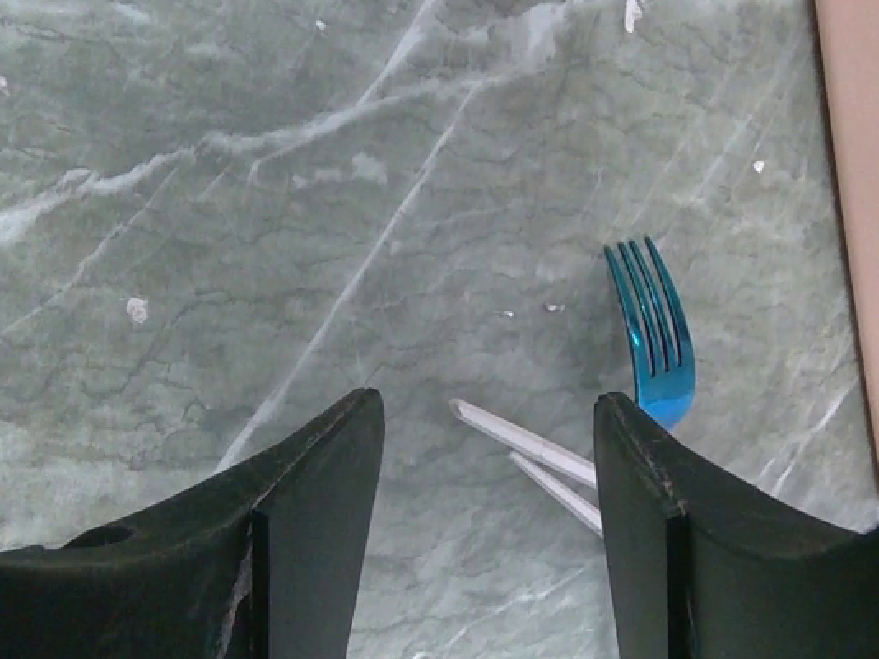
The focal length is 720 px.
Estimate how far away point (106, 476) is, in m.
0.14
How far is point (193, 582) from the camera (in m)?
0.06
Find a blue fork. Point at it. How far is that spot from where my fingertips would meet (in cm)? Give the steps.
Where the fingertips would meet: at (487, 404), depth: about 14.9 cm
Blue fork: at (651, 327), depth: about 20.3 cm
Forward = object depth - fingertip depth = 20.3 - 14.9 = 5.4 cm
Right of the fingertips: about 4.4 cm
Down from the fingertips: about -1.5 cm
Straight-line distance = sqrt(forward^2 + right^2 + down^2) = sqrt(5.4^2 + 4.4^2 + (-1.5)^2) = 7.1 cm
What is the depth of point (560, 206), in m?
0.19
